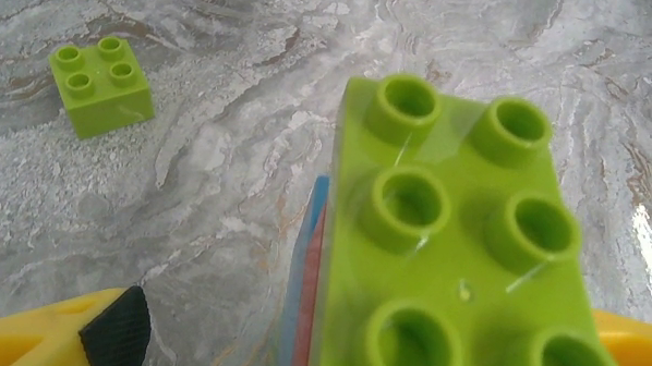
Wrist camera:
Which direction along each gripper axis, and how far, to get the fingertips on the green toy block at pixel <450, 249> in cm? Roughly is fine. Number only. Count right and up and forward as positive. (2, 3, -1)
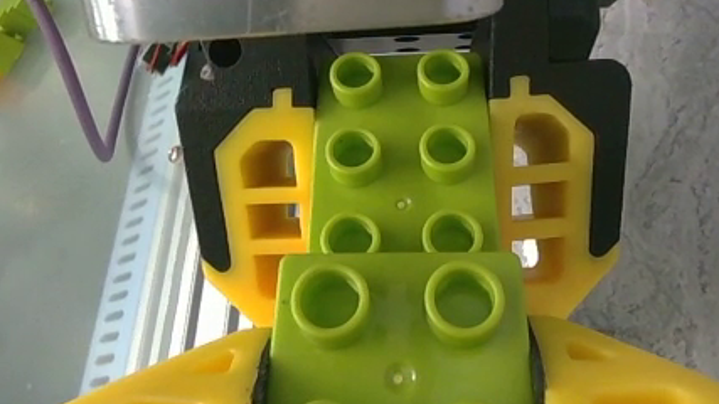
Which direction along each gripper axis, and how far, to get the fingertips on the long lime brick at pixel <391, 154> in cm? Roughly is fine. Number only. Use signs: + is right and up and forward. (0, 2, 3)
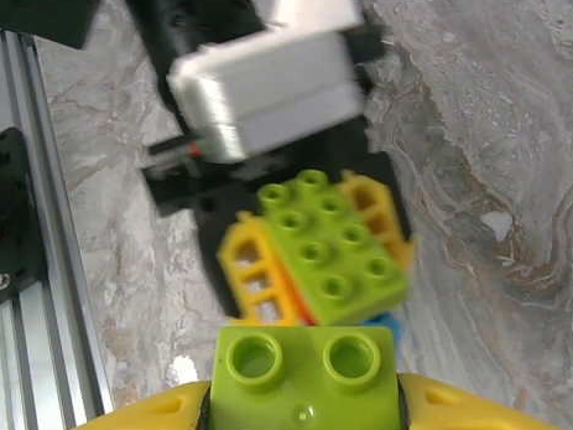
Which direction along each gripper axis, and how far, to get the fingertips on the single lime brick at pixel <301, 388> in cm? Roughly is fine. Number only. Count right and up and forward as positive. (0, 1, -1)
